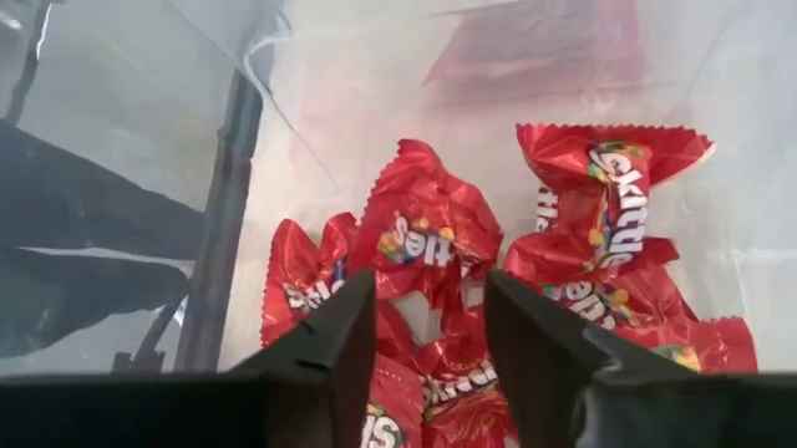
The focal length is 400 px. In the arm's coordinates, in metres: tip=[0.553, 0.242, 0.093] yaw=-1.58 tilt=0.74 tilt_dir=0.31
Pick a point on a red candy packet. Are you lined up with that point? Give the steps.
Red candy packet: pixel (710, 344)
Going straight down, the gripper lands at: (467, 318)
Gap right in the picture ≈ 0.084 m
Gap up in the picture ≈ -0.011 m
Picture right, in the arm's axes = (cos(yaw), sin(yaw)) = (cos(-1.58), sin(-1.58)) = (-0.009, -1.000)
Picture up, in the arm's axes = (-sin(yaw), cos(yaw)) = (1.000, -0.009)
Move = gap right × picture right + gap up × picture up = 0.084 × (-0.009, -1.000) + (-0.011) × (1.000, -0.009) = (-0.012, -0.084) m
Goal = tip + move = (0.553, 0.242) + (-0.012, -0.084) = (0.541, 0.158) m
Distance to move = √((-0.012)² + (-0.084)²) = 0.085 m
Lined up (within 0.02 m)? 0.085 ≥ 0.02, so no
